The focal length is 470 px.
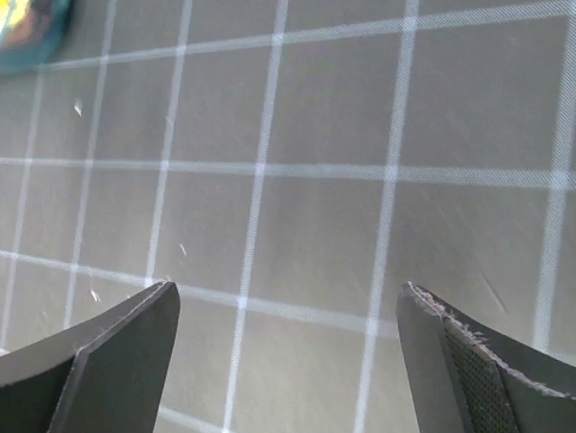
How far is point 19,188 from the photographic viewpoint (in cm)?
53.6

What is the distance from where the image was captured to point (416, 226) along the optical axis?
1.037 ft

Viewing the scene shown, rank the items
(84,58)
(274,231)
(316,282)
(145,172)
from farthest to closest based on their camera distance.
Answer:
(84,58), (145,172), (274,231), (316,282)

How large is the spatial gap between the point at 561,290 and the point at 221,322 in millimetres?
247

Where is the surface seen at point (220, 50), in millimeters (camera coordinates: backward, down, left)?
(-416, -144, 59)

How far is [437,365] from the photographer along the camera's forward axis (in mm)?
116

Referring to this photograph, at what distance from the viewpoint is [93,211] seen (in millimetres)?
471

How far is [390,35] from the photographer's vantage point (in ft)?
1.120

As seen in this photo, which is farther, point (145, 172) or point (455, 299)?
point (145, 172)

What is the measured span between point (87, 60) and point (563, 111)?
44.9cm

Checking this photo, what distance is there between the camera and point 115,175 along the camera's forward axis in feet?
1.515

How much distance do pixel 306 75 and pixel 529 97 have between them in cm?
16.2

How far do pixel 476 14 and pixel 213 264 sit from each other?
10.57 inches

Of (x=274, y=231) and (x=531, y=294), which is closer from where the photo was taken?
(x=531, y=294)

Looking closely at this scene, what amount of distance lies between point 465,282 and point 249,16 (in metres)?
0.280

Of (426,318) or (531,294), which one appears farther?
(531,294)

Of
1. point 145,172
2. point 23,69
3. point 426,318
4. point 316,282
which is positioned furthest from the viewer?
point 23,69

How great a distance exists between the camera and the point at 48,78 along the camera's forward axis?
0.532m

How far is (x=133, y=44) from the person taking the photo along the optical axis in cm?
47.1

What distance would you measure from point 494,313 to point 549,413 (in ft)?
0.790

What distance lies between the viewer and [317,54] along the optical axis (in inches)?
14.52

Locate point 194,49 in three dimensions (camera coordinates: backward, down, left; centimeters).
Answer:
(-43.1, -15.0, 8.5)

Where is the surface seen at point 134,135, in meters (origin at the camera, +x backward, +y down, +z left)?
(-0.455, -0.077, 0.148)
